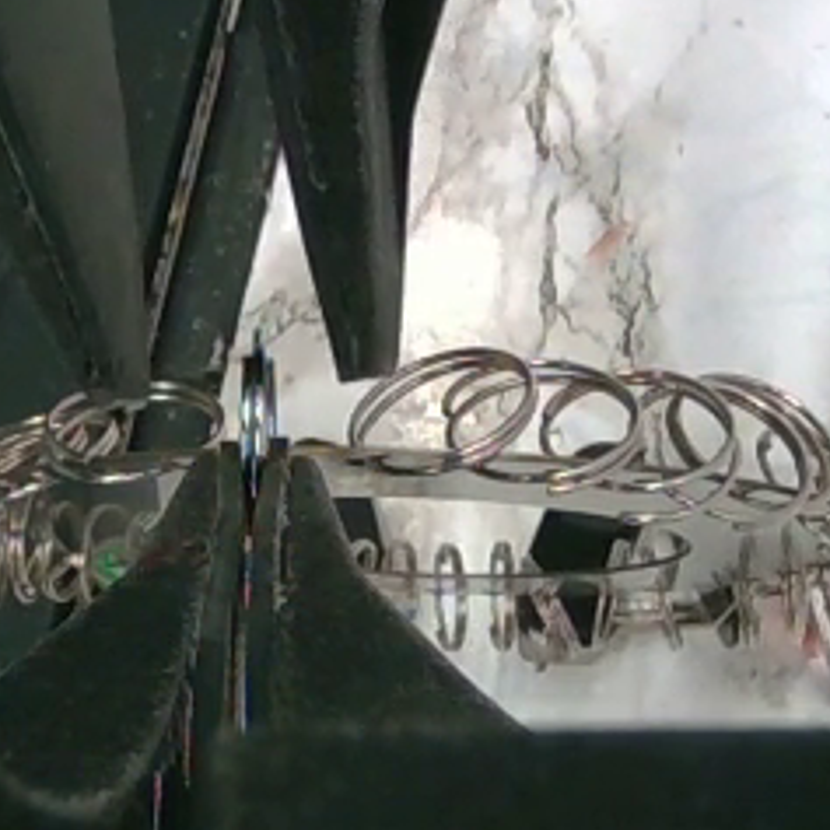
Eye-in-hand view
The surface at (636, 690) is 0.000 m above the table.
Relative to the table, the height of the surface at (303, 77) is 0.223 m.
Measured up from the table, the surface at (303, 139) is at 0.217 m.
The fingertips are 0.185 m off the table.
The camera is 0.326 m above the table.
